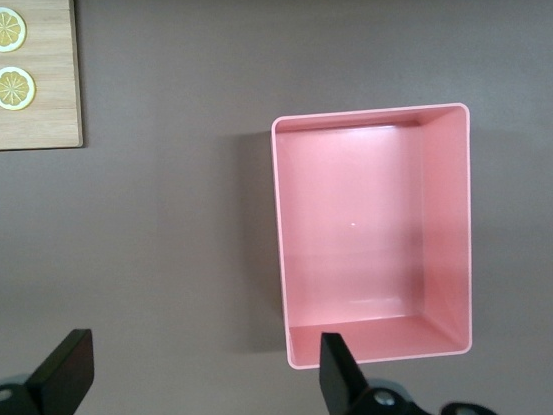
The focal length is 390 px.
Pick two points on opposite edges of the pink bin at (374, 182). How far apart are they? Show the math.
Actual size: about 25.1 cm
Edges: (279, 243), (469, 230)
Apparent size = sqrt((469 - 279)^2 + (243 - 230)^2) = 190 px
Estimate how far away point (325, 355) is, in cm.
13.9
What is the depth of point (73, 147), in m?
0.558
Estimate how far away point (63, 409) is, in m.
0.124
